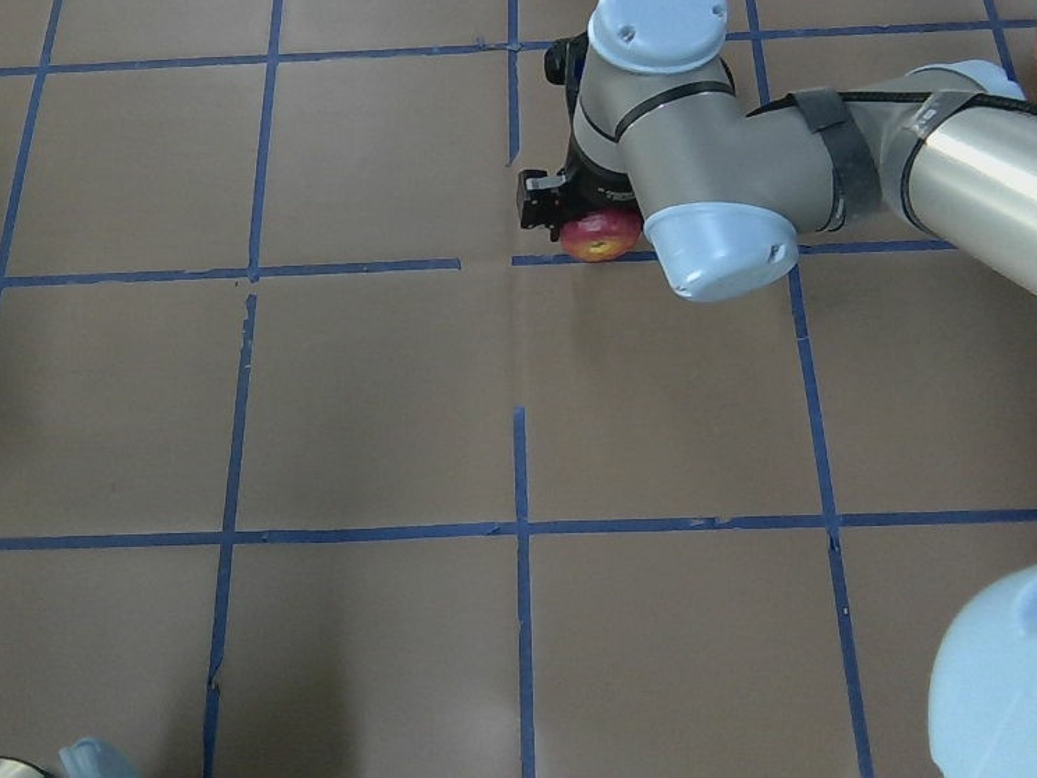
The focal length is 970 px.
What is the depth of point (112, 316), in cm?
88.5
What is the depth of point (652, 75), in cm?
55.4
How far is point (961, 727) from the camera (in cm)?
24.5
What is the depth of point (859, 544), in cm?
76.8
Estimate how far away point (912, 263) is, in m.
0.864
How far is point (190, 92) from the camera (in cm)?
98.6
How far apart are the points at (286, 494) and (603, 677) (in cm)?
29.1
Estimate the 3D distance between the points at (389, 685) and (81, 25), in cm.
73.7
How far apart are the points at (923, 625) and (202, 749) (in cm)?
55.4
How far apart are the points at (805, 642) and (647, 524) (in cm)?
14.4
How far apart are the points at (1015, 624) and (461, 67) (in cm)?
82.8
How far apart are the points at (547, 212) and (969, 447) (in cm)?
39.5
